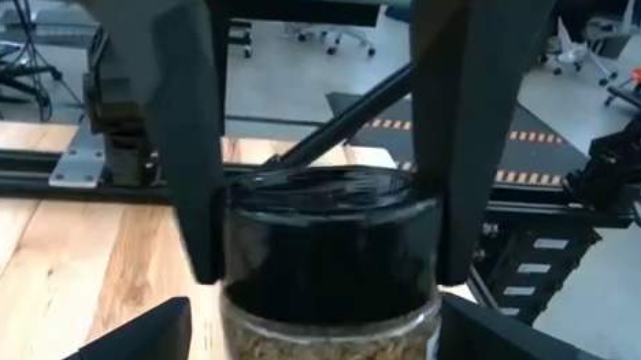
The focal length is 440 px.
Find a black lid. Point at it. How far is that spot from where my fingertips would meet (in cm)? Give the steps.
Where the fingertips would meet: at (311, 317), depth ≈ 11.0 cm
Black lid: at (332, 227), depth ≈ 6.9 cm
Ahead = object depth - fingertip depth = 6.9 - 11.0 = -4.1 cm
Right of the fingertips ≈ -0.1 cm
Down from the fingertips ≈ -2.1 cm
Straight-line distance = √(ahead² + right² + down²) = √((-4.1)² + (-0.1)² + (-2.1)²) = 4.6 cm
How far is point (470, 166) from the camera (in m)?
0.082
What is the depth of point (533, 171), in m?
2.367
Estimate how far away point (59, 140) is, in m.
0.577
